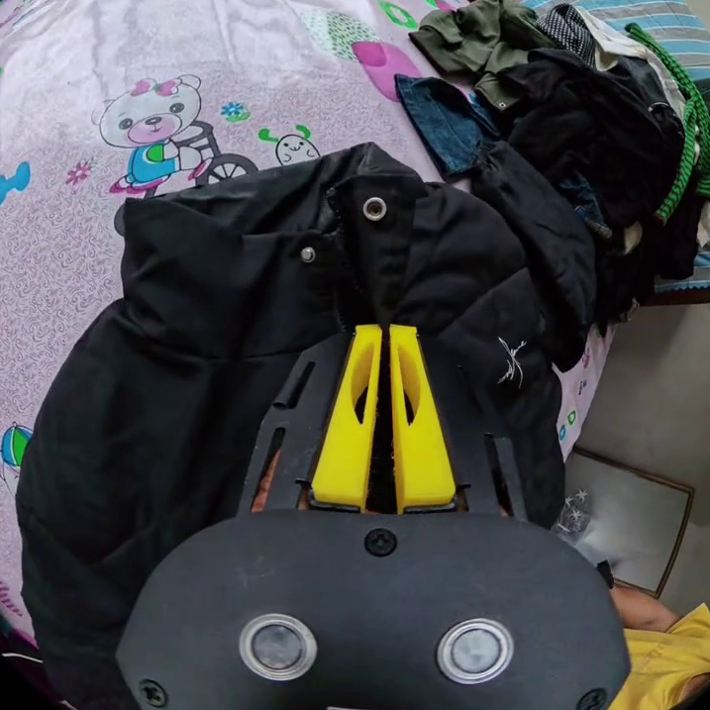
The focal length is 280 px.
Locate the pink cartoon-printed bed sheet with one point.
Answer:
(61,96)

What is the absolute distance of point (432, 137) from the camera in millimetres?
318

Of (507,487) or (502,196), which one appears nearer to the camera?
(507,487)

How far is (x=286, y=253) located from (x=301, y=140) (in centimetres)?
15.1

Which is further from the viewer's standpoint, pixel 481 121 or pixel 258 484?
pixel 481 121

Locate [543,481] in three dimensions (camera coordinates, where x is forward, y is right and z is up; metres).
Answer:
(0.437, 0.359, -0.255)

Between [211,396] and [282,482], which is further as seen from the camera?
[211,396]

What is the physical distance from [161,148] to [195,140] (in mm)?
34

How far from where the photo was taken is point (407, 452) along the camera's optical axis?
0.238 feet

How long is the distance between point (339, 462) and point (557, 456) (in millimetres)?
601

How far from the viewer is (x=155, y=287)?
158 millimetres

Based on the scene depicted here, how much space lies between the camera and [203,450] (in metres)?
0.183

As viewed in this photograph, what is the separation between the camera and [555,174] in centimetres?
39.8

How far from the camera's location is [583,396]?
2.391 feet

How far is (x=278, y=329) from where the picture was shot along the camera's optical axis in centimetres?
22.1

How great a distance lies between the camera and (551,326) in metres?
0.387

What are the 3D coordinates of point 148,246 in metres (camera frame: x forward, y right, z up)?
(0.149, -0.141, 0.070)

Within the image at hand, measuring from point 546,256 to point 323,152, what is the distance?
0.343m
